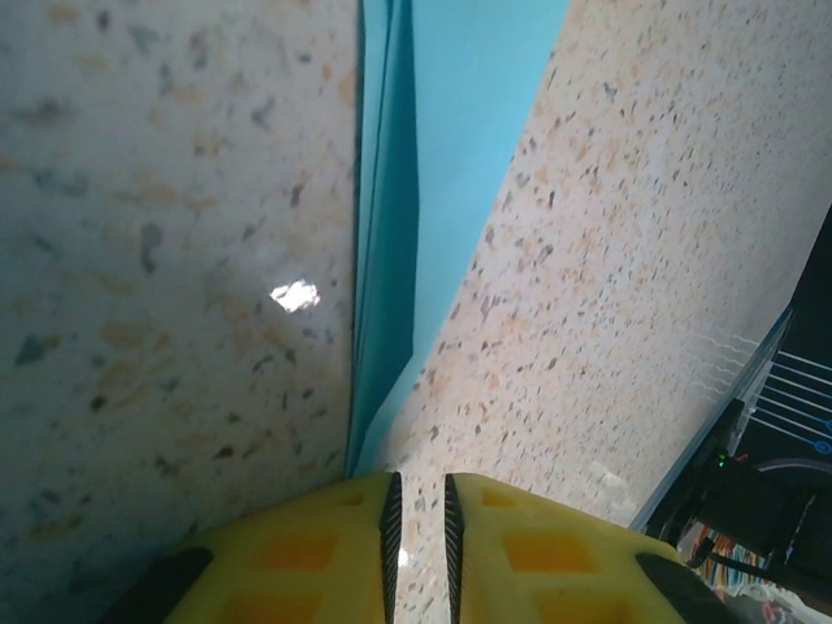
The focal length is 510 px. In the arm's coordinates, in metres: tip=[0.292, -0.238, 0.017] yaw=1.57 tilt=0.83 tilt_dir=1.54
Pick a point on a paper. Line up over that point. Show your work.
Paper: pixel (450, 156)
Going straight down, the gripper lands at: (395, 477)
Error right in the image ≈ 0.012 m
Error up in the image ≈ 0.059 m
Image right, in the arm's axes = (cos(yaw), sin(yaw)) = (cos(1.57), sin(1.57)) = (0.001, 1.000)
Image up, in the arm's axes = (-sin(yaw), cos(yaw)) = (-1.000, 0.001)
Move = error right × image right + error up × image up = 0.012 × (0.001, 1.000) + 0.059 × (-1.000, 0.001) = (-0.059, 0.012) m
Target = tip + move = (0.292, -0.238) + (-0.059, 0.012) = (0.233, -0.226) m
Distance to move = √((-0.059)² + 0.012²) = 0.060 m
Already lined up (within 0.02 m)? 0.060 ≥ 0.02, so no
